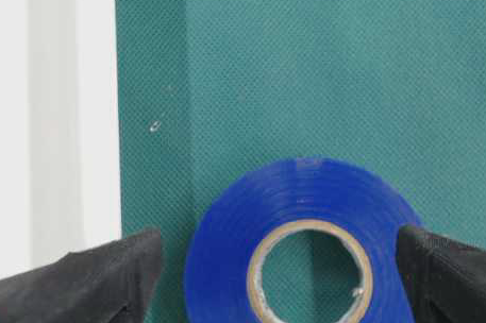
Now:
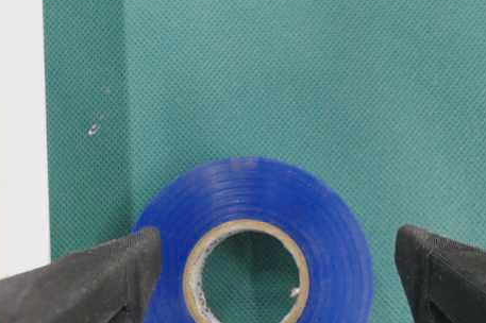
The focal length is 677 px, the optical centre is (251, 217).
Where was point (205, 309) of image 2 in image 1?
[266, 307]
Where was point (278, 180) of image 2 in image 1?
[342, 180]
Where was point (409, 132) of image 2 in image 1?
[471, 134]
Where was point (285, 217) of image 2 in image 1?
[349, 218]
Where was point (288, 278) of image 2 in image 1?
[347, 278]
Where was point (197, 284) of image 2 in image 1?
[258, 282]
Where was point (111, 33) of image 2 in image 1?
[173, 31]
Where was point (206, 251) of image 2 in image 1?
[268, 250]
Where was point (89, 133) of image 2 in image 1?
[151, 130]
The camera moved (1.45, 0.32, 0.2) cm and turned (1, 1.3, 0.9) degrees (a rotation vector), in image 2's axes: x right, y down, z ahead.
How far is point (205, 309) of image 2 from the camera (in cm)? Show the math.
Match in image 1: (266, 307)
Lens distortion: small
With the camera's turn undone = (266, 307) rotated by (-1, -1.3, -0.9) degrees = (252, 319)
Shift in x = 252 − 205 = 47 px
Pixels from centre = 252 − 251 = 1 px
Depth = (focal length × move right − pixels from centre × move ahead) / shift = (677 × 1.45 − 1 × 0.2) / 47 = (981.65 − 0.2) / 47 = 981.45 / 47 = 20.9 cm
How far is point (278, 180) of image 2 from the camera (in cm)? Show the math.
Match in image 1: (342, 180)
Lens distortion: small
With the camera's turn undone = (342, 180) rotated by (-1, -1.3, -0.9) degrees = (326, 191)
Shift in x = 326 − 278 = 48 px
Pixels from centre = 326 − 251 = 75 px
Depth = (focal length × move right − pixels from centre × move ahead) / shift = (677 × 1.45 − 75 × 0.2) / 48 = (981.65 − 15) / 48 = 966.65 / 48 = 20.1 cm
